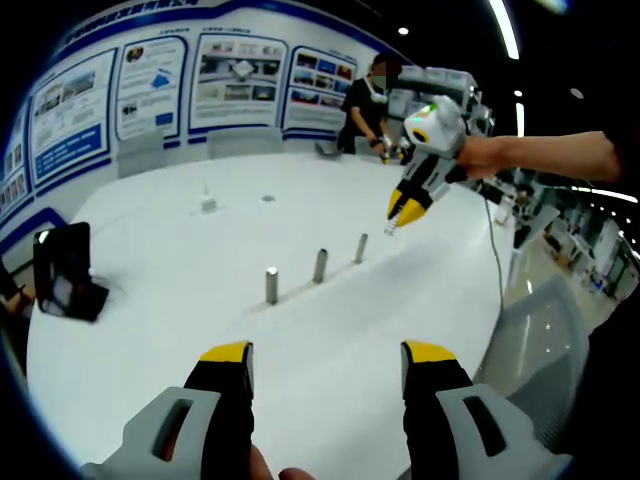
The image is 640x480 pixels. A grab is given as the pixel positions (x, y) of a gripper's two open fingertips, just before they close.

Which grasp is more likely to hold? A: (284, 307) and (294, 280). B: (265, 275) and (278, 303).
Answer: B

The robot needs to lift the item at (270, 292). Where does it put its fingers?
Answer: [[262, 277], [283, 299]]

